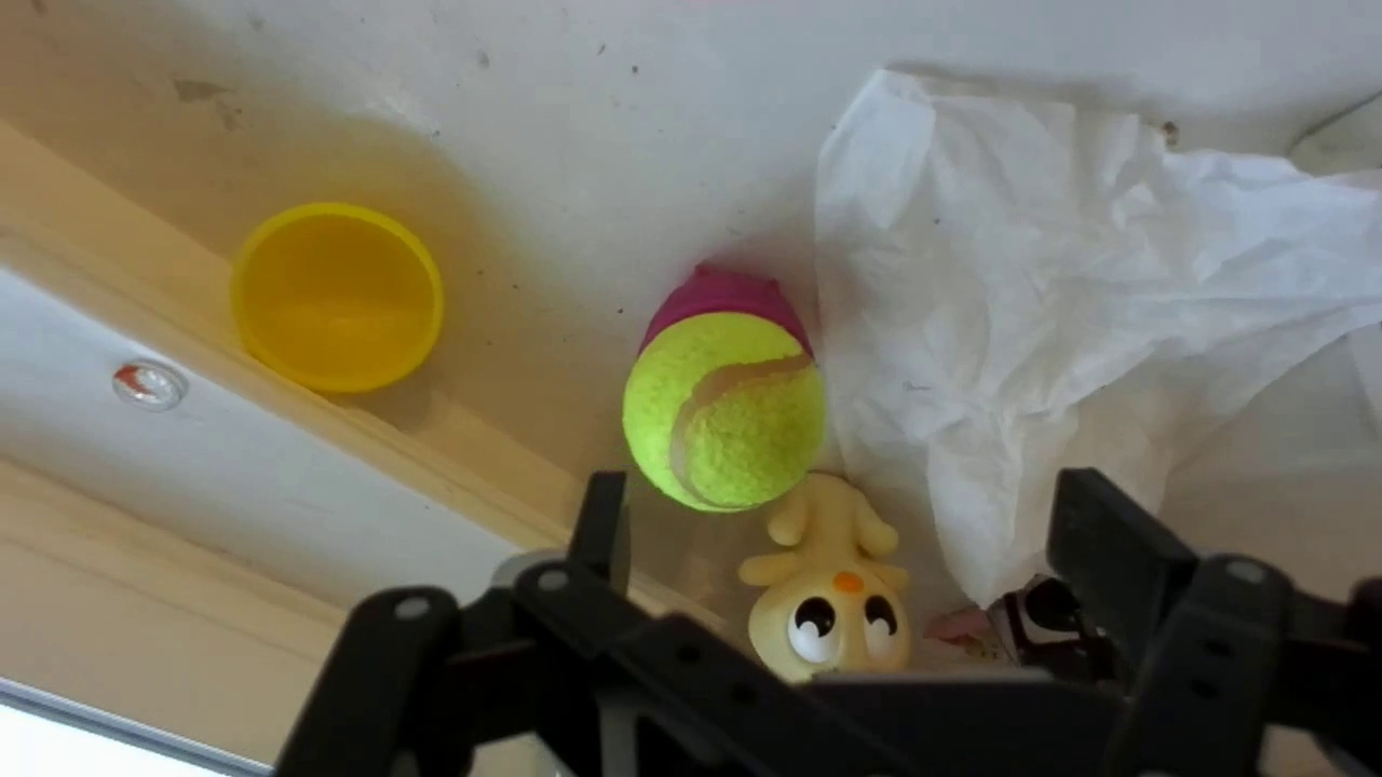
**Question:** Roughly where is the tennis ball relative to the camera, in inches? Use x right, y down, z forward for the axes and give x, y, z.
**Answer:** [0.3, 0.3, 8.7]

